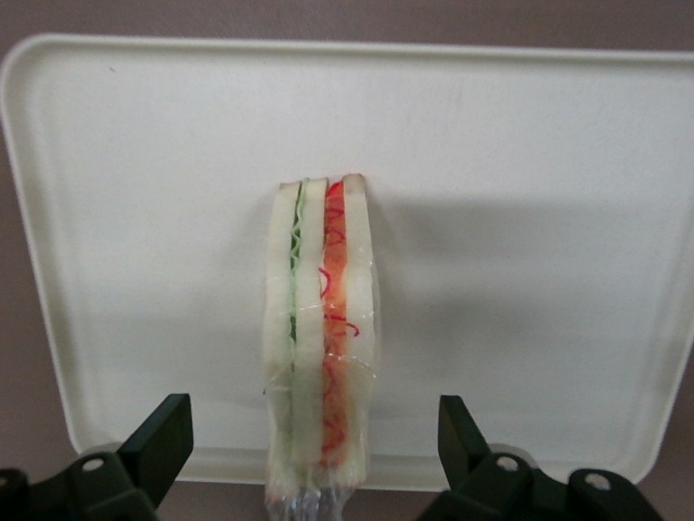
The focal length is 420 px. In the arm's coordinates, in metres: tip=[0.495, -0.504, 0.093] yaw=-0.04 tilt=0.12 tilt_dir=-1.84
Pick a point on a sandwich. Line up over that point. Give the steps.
Sandwich: at (321, 338)
Going straight down, the gripper lands at: (318, 400)
Gap right in the image ~ 0.001 m
Gap up in the image ~ 0.023 m
Image right, in the arm's axes = (cos(yaw), sin(yaw)) = (cos(-0.04), sin(-0.04)) = (0.999, -0.040)
Image up, in the arm's axes = (-sin(yaw), cos(yaw)) = (0.040, 0.999)
Move = gap right * image right + gap up * image up = 0.001 * (0.999, -0.040) + 0.023 * (0.040, 0.999) = (0.002, 0.023) m
Target = tip + move = (0.495, -0.504) + (0.002, 0.023) = (0.497, -0.481) m
Distance to move = sqrt(0.002**2 + 0.023**2) = 0.023 m
Lined up to begin with (within 0.02 m)? 0.023 >= 0.02, so no
